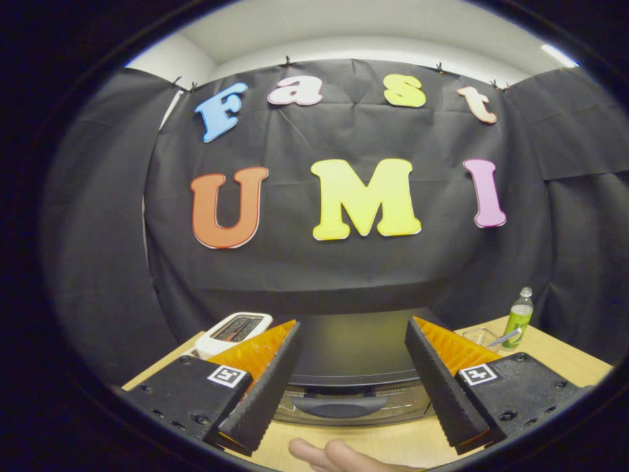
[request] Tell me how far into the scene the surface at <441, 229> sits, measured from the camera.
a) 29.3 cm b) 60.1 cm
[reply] b
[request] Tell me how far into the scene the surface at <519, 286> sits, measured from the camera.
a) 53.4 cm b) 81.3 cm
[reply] a
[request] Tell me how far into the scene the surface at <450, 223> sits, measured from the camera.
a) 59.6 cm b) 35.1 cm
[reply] a
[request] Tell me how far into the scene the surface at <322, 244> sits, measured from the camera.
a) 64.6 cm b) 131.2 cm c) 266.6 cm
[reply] a
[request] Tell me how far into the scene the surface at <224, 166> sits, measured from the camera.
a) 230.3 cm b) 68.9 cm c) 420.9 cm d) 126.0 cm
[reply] b
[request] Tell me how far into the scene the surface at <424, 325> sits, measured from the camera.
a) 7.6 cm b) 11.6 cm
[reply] b
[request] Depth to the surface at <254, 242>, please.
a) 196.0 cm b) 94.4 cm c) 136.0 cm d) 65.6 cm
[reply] d
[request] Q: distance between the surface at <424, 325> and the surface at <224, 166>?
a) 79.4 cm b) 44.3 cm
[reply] a
